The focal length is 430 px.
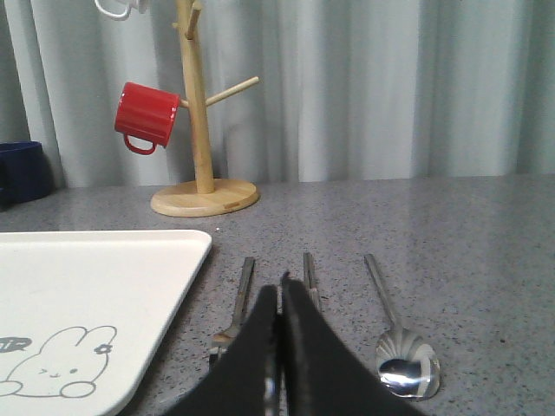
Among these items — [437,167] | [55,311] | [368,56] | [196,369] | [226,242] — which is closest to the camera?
[196,369]

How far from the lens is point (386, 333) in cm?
28.5

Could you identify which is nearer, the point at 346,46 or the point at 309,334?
the point at 309,334

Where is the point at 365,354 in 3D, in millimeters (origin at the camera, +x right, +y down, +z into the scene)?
(58, 101, 277)

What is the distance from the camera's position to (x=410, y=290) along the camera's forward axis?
348 mm

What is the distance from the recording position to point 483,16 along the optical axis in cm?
59.7

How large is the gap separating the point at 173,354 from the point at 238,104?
0.45m

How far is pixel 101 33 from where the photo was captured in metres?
0.65

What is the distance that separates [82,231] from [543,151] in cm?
66.0

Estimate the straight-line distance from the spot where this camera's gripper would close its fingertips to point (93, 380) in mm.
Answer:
199

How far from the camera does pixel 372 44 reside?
0.62 metres

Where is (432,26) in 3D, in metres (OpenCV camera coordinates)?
(0.222, -0.242, 0.608)

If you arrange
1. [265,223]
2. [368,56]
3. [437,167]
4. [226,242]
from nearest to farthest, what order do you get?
[226,242]
[265,223]
[368,56]
[437,167]

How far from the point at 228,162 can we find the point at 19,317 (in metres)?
0.40

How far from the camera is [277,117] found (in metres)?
0.67

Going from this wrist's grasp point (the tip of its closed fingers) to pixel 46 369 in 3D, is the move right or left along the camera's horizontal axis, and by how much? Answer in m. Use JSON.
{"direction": "left", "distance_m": 0.148}

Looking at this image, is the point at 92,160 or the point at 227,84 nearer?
the point at 227,84

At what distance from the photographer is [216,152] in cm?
68.7

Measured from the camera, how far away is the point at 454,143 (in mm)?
664

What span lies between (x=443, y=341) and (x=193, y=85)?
417 mm

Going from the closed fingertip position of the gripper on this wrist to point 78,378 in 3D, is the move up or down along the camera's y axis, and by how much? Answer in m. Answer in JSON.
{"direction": "down", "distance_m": 0.078}

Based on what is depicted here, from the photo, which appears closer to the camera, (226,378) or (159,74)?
(226,378)

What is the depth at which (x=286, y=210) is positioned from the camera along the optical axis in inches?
21.80

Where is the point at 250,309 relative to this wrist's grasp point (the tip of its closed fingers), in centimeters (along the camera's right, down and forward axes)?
(-2.2, 5.5, 21.5)

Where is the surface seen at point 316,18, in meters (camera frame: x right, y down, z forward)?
(0.058, -0.250, 0.598)

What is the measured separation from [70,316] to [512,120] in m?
0.63

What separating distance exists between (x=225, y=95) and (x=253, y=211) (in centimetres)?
16.1
